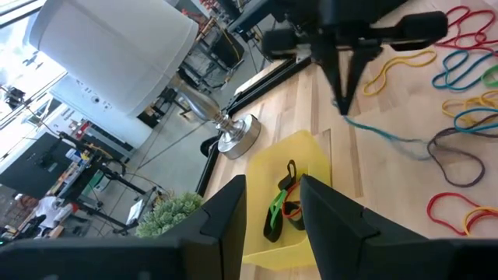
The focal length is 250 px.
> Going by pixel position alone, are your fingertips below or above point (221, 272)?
above
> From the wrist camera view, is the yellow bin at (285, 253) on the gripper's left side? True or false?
false
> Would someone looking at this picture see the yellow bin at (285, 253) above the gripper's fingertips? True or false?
false
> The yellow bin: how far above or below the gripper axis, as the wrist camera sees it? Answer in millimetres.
down by 161 millimeters
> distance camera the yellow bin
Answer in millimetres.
approx. 284 millimeters
